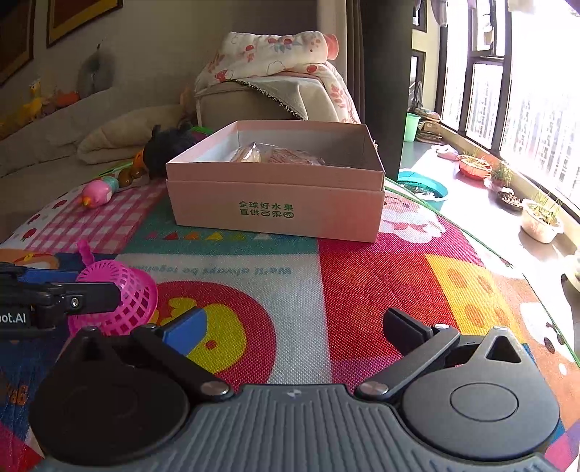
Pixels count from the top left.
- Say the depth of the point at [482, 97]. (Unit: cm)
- approximately 202.5 centimeters
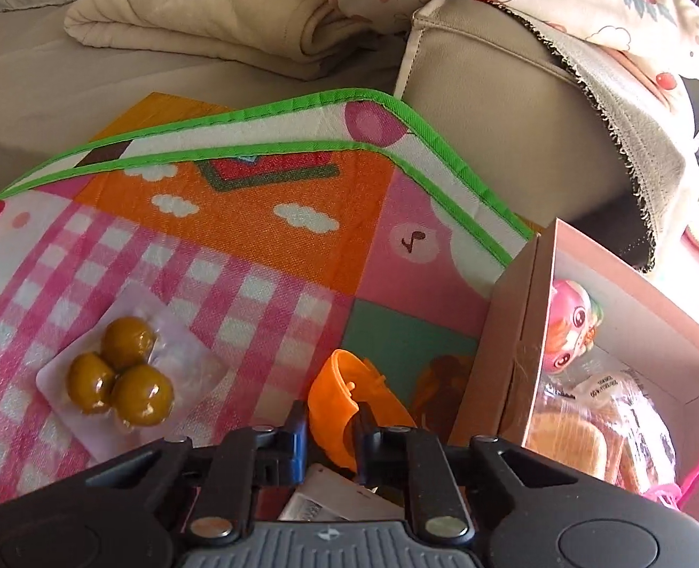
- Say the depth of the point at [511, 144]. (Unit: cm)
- approximately 25.7 centimeters
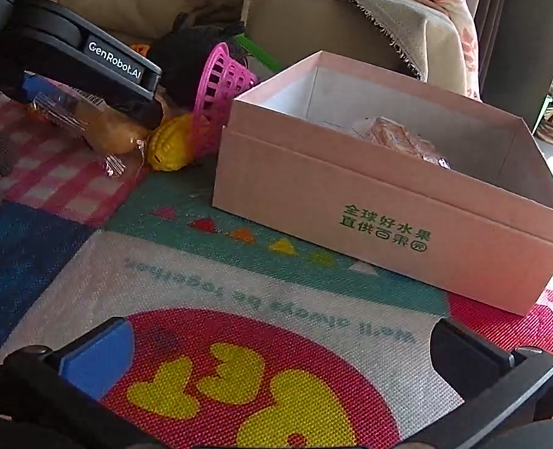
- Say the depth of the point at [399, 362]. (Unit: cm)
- approximately 19.5 centimeters
